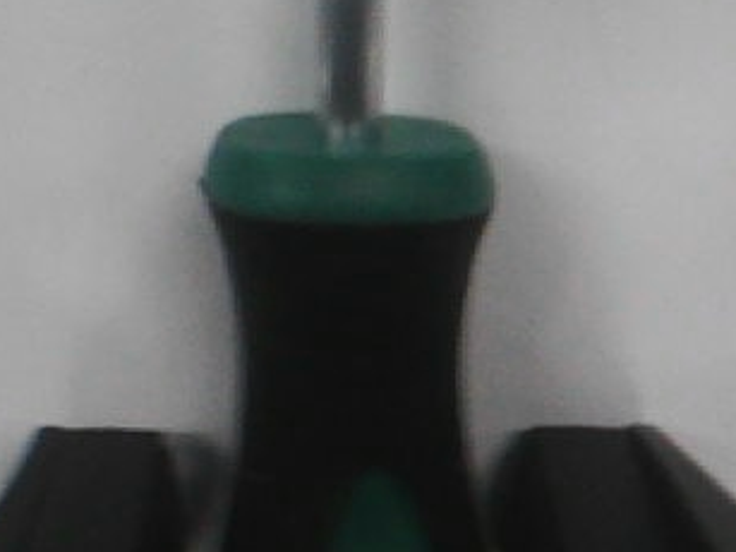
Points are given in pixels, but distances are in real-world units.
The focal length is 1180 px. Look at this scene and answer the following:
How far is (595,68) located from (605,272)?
0.070 ft

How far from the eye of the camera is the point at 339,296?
0.311ft

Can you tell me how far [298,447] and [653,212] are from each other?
0.05m

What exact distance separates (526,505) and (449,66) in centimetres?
4.3

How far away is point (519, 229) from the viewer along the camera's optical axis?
12.4cm

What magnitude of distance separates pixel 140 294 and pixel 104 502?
0.03 m

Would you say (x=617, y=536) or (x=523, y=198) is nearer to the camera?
(x=617, y=536)

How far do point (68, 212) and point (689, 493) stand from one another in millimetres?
67

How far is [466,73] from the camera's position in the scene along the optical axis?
0.12 metres

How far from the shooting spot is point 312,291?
9.5cm

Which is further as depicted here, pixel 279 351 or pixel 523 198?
pixel 523 198

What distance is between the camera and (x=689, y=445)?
0.13 meters

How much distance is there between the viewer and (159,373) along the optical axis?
0.423 feet

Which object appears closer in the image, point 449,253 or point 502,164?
point 449,253

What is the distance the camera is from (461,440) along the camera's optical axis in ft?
0.35

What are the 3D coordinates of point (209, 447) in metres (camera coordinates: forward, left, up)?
(0.132, 0.017, -0.019)

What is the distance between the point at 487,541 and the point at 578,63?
0.155ft

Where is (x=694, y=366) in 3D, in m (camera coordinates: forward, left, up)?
(0.127, -0.034, -0.009)

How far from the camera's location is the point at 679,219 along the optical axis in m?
0.12

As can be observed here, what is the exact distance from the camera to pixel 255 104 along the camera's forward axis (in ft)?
0.39

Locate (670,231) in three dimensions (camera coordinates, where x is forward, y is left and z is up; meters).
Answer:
(0.122, -0.031, 0.005)
